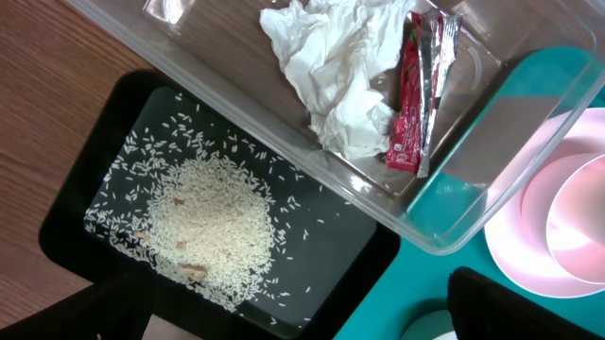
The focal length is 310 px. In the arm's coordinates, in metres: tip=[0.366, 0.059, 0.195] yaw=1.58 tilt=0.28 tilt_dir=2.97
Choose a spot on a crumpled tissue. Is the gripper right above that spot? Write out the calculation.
Crumpled tissue: pixel (341, 65)
Going straight down, the gripper lands at: (292, 169)
Error right in the picture: about 0.039 m
Error up in the picture: about 0.091 m
Picture right, in the arm's axes = (cos(yaw), sin(yaw)) = (cos(1.58), sin(1.58)) = (-0.009, 1.000)
Picture up, in the arm's axes = (-sin(yaw), cos(yaw)) = (-1.000, -0.009)
Move = error right * picture right + error up * picture up = 0.039 * (-0.009, 1.000) + 0.091 * (-1.000, -0.009) = (-0.091, 0.038) m
Goal = tip + move = (0.366, 0.059) + (-0.091, 0.038) = (0.275, 0.097) m
Length of the move = sqrt((-0.091)^2 + 0.038^2) = 0.099 m
Lined up (within 0.02 m)? 0.099 >= 0.02, so no
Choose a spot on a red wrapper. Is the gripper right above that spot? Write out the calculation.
Red wrapper: pixel (410, 104)
Going straight down, the gripper lands at: (292, 169)
Error right in the picture: about 0.098 m
Error up in the picture: about 0.061 m
Picture right, in the arm's axes = (cos(yaw), sin(yaw)) = (cos(1.58), sin(1.58)) = (-0.009, 1.000)
Picture up, in the arm's axes = (-sin(yaw), cos(yaw)) = (-1.000, -0.009)
Move = error right * picture right + error up * picture up = 0.098 * (-0.009, 1.000) + 0.061 * (-1.000, -0.009) = (-0.062, 0.097) m
Goal = tip + move = (0.366, 0.059) + (-0.062, 0.097) = (0.304, 0.156) m
Length of the move = sqrt((-0.062)^2 + 0.097^2) = 0.115 m
Lined up (within 0.02 m)? 0.115 >= 0.02, so no
